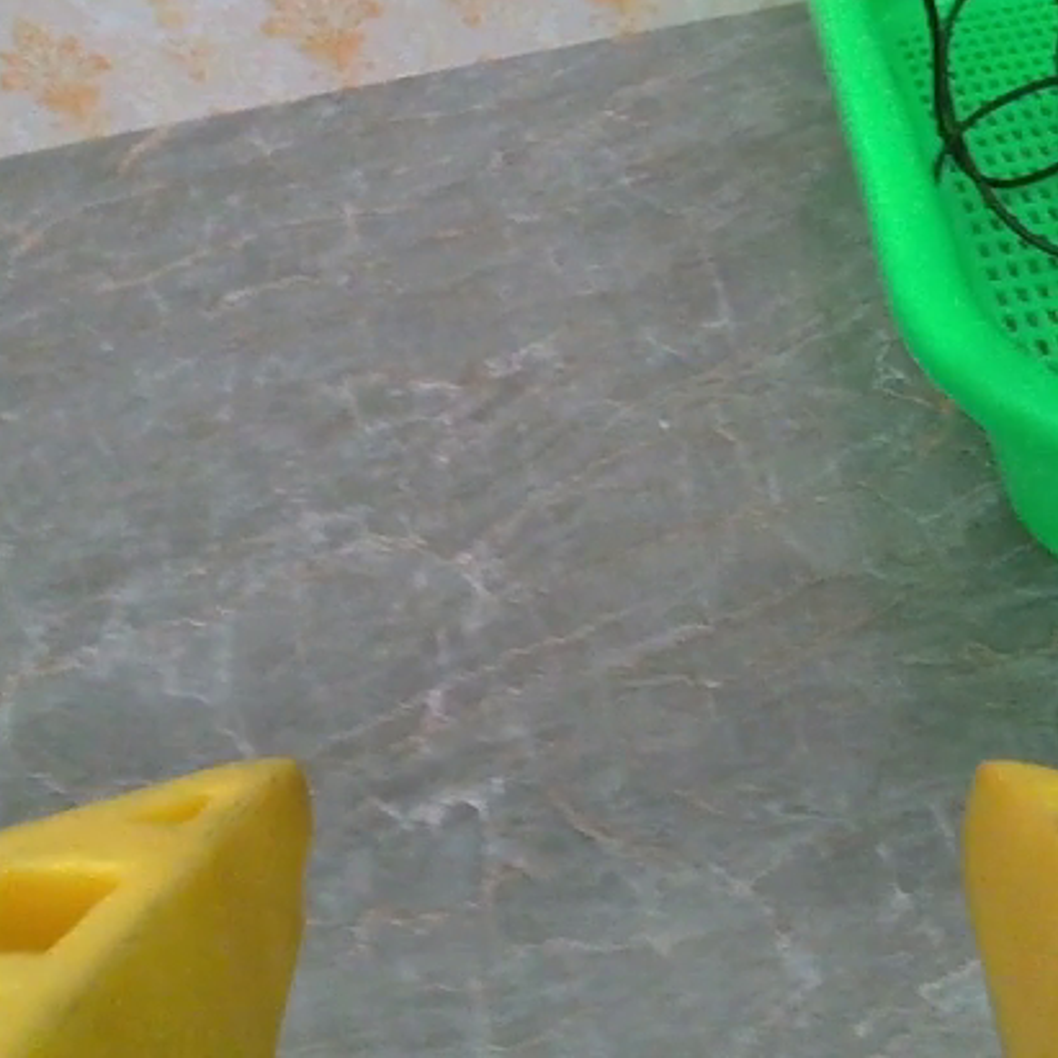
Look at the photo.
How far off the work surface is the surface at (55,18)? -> Its height is 6.0 cm.
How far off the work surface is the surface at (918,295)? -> Its height is 9.7 cm.
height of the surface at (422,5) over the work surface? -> Its height is 3.1 cm.
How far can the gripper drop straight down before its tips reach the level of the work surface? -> The tips are 14.9 cm up.
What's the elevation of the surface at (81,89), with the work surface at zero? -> Its height is 2.5 cm.
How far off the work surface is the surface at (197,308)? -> It's 0.0 cm up.
